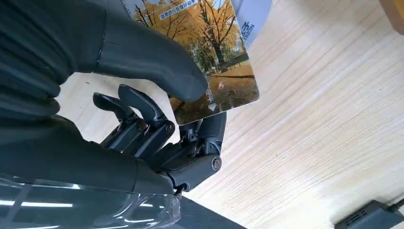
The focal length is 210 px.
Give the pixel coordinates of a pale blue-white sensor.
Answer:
(254, 16)

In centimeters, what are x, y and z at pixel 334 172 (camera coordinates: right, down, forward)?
(13.6, 5.8, 21.1)

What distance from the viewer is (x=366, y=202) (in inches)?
9.36

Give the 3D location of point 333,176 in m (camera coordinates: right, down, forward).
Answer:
(0.138, 0.063, 0.214)

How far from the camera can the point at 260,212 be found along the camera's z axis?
254 mm

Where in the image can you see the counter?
(333,119)

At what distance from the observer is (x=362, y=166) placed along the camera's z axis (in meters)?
0.205

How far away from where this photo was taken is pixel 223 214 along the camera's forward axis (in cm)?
26.1

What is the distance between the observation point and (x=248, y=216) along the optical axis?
26.1 cm

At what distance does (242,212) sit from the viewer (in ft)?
0.836

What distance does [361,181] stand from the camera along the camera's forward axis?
21.7 cm

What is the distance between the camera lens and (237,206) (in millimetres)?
248

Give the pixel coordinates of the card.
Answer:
[210, 62]
